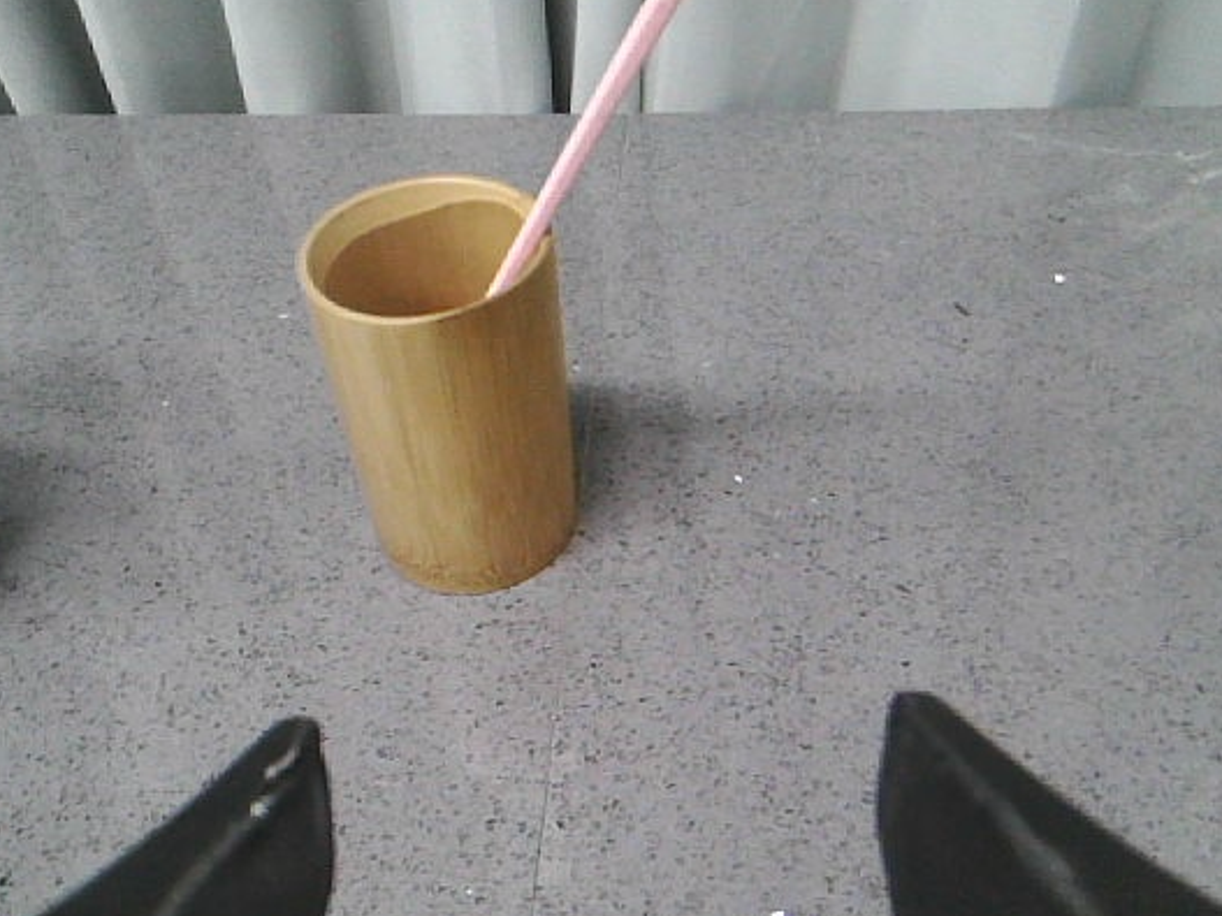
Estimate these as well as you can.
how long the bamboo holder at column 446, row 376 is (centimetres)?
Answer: Roughly 14.7 cm.
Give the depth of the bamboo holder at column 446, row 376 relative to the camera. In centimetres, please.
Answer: Roughly 34.6 cm.
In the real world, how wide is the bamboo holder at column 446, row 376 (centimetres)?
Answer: Approximately 7.5 cm.
